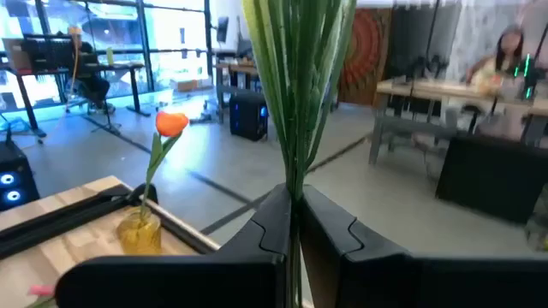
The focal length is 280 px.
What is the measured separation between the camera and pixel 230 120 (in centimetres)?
351.7

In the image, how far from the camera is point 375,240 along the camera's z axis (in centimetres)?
6.4

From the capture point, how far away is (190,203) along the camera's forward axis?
2.162m

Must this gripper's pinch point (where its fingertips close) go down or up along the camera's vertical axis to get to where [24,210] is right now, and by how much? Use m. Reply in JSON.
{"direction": "down", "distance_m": 0.118}

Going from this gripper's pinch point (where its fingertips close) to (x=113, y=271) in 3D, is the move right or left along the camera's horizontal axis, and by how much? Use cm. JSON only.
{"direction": "left", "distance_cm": 3.0}

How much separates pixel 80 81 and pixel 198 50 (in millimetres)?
2175

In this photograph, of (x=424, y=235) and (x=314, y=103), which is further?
(x=424, y=235)

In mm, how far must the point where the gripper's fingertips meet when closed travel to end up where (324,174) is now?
2711

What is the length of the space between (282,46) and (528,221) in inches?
112.19

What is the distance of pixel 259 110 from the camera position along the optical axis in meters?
3.204

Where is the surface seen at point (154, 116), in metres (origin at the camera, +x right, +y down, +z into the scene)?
(-1.776, -0.527, 4.188)

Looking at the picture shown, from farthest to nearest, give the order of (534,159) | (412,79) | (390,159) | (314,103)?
(390,159) → (412,79) → (534,159) → (314,103)

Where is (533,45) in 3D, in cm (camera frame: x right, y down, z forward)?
(243.3, -98.4, 255.8)

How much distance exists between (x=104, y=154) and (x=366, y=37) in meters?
3.826

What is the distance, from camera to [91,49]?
11.720 feet

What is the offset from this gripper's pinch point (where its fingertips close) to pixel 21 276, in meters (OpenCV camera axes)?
(-0.441, 0.197, 0.365)

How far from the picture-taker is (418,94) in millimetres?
2456

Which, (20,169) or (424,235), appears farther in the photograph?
(424,235)

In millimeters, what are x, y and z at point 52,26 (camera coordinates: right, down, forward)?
(-2806, -1595, 3512)

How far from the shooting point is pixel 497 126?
2441 millimetres

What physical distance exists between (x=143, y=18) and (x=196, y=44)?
3.350 ft

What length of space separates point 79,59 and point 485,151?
4.386m

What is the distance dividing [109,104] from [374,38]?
4.034 m

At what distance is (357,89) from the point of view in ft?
14.897

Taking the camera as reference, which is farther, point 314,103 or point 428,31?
point 428,31

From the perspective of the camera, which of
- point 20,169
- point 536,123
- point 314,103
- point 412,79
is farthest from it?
point 412,79

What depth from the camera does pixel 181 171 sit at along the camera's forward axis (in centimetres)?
264.1
